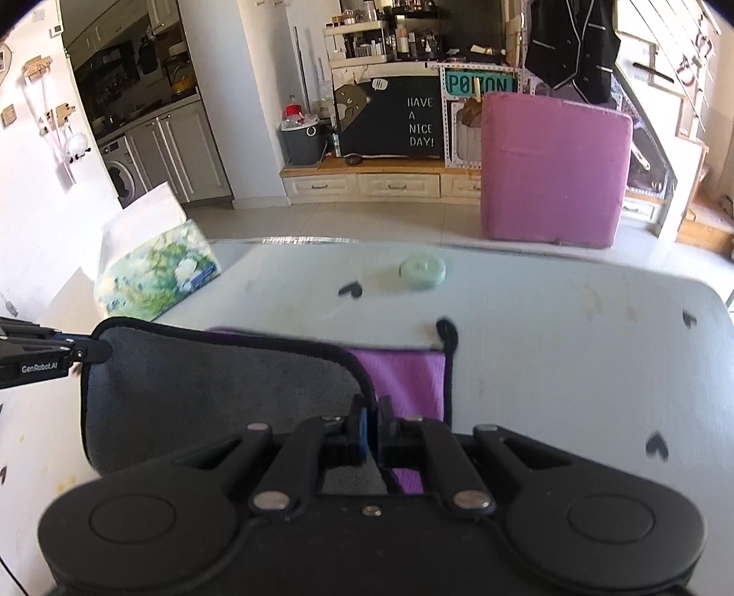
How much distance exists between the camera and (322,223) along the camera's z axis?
1929 millimetres

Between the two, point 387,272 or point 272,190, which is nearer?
point 387,272

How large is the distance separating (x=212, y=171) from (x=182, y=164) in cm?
28.9

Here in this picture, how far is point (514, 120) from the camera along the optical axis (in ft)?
4.076

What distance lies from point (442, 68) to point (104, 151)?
2.735 m

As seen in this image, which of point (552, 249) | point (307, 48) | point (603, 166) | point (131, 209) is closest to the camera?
point (131, 209)

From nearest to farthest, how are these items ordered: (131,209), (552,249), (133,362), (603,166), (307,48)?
(133,362)
(131,209)
(603,166)
(552,249)
(307,48)

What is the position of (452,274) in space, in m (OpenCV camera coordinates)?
(0.090, -0.050, 0.386)

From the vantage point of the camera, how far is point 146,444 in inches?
7.47

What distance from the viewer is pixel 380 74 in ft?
4.905

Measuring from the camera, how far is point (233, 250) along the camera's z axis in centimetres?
47.9

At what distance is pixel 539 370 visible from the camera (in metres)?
0.286

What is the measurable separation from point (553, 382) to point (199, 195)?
2.726 metres

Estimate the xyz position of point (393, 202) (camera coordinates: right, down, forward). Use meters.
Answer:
(0.117, -0.695, 1.977)

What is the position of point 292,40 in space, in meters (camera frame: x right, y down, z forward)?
(-0.540, -1.842, 1.659)

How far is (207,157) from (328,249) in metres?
2.204

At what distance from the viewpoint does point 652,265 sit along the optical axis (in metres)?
1.424

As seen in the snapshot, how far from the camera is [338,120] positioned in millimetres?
1765

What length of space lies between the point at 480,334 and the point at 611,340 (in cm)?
14.7

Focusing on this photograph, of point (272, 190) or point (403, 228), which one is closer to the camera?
point (403, 228)

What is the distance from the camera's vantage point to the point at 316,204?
2.096 meters

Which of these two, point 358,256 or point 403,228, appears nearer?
point 358,256

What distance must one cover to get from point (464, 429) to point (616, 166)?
1694 millimetres
